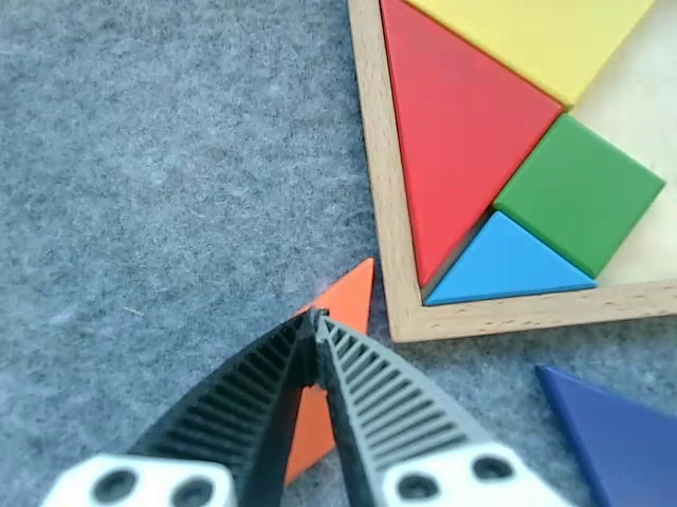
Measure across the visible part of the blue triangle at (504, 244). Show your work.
Real size ≈ 2.3 cm
Edges: (501, 214), (510, 296)
Apparent size = √((510 - 501)² + (296 - 214)²) = 82 px
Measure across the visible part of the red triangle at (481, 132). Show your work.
Real size ≈ 4.3 cm
Edges: (400, 143), (550, 123)
Apparent size = √((550 - 400)² + (143 - 123)²) = 151 px
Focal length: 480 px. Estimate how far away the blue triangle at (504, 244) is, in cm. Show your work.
Depth = focal length · real size / apparent size = 480 · 2.3 / 82 = 13.5 cm
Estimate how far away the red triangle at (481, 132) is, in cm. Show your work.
Depth = focal length · real size / apparent size = 480 · 4.3 / 151 = 13.7 cm
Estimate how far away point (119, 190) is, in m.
0.153
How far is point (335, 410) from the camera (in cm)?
10.0
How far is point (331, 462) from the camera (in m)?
0.133
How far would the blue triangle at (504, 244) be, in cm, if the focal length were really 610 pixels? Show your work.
Depth = focal length · real size / apparent size = 610 · 2.3 / 82 = 17.1 cm
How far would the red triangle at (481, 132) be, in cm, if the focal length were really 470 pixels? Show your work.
Depth = focal length · real size / apparent size = 470 · 4.3 / 151 = 13.4 cm
